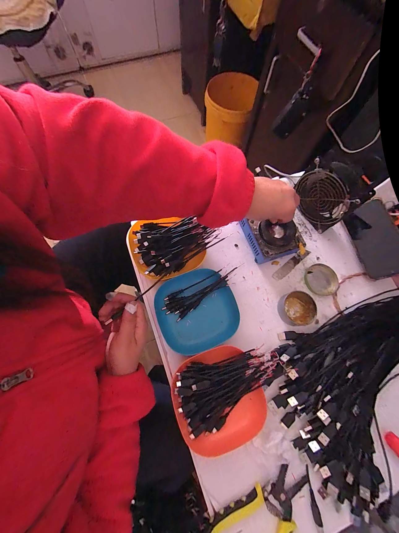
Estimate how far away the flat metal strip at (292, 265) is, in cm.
43.2
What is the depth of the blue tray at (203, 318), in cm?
37.2
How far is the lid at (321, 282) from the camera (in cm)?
42.2
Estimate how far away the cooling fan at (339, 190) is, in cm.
42.7
